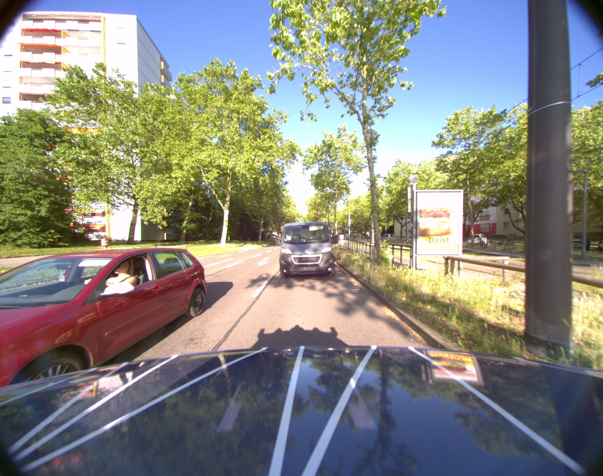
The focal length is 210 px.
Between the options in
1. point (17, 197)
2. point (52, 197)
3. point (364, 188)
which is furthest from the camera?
point (52, 197)

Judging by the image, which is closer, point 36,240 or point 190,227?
point 36,240

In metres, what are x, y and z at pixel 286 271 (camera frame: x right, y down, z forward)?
(-0.55, 1.06, 7.18)

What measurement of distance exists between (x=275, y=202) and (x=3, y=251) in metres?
33.2

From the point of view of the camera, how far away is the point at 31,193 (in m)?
14.8

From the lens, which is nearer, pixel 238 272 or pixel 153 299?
pixel 153 299

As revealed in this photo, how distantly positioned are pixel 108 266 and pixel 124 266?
16 centimetres

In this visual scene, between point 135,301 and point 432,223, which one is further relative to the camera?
point 432,223

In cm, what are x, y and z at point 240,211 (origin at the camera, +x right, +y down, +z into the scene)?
(-1477, -674, 5004)

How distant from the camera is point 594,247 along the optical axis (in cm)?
2085

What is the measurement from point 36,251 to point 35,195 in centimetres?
396

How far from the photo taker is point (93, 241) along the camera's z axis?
69.3ft

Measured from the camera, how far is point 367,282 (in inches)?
264

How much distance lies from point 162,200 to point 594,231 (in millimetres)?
56948

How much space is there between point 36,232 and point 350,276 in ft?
70.3

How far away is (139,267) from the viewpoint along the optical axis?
3132 millimetres

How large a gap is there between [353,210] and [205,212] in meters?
35.7

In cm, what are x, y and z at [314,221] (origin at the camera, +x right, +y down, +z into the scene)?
(391, -620, 6815)

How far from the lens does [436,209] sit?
6.25 metres

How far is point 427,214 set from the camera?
20.5ft

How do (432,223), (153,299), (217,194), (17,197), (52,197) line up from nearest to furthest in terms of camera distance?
(153,299) < (432,223) < (17,197) < (52,197) < (217,194)

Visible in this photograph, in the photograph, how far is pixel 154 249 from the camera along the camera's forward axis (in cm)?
2063

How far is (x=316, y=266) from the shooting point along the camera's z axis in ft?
24.0
